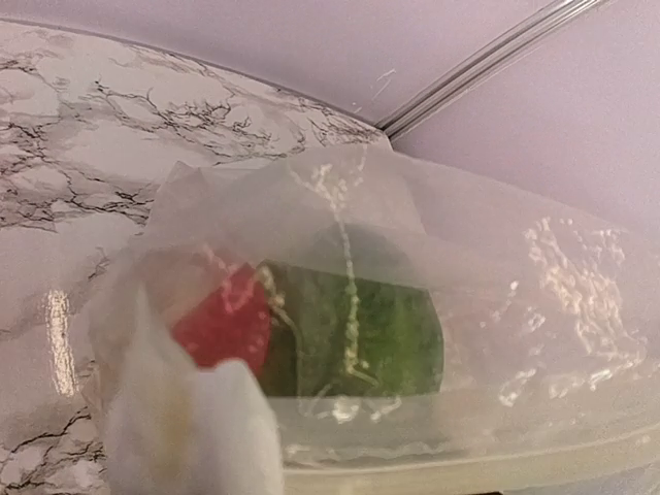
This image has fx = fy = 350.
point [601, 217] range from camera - 39 cm
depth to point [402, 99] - 55 cm
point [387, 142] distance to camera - 57 cm
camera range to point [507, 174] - 48 cm
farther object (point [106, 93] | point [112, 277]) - point [106, 93]
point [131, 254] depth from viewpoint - 22 cm
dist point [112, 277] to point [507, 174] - 52 cm
